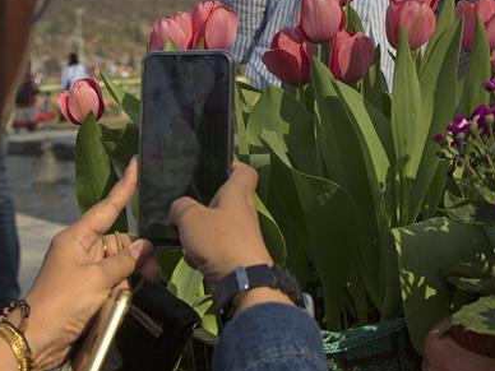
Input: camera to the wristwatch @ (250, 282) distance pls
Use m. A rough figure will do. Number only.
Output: 1.3
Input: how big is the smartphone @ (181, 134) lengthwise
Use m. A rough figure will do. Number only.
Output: 0.2
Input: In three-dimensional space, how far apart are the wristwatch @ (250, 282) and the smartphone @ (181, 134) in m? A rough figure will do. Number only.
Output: 0.2
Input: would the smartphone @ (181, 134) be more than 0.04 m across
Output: yes
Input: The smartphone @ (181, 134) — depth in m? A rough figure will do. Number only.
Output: 1.4
